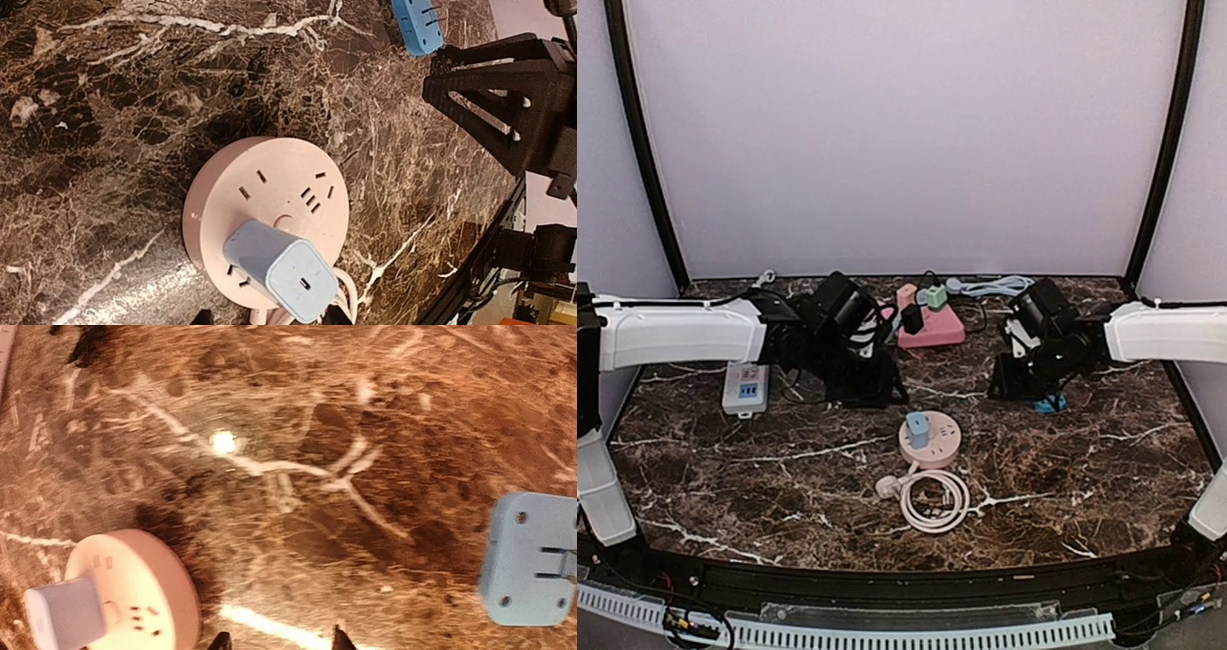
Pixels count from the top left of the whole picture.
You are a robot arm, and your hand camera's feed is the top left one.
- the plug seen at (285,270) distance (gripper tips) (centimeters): 3.7
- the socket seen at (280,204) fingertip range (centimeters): 8.8
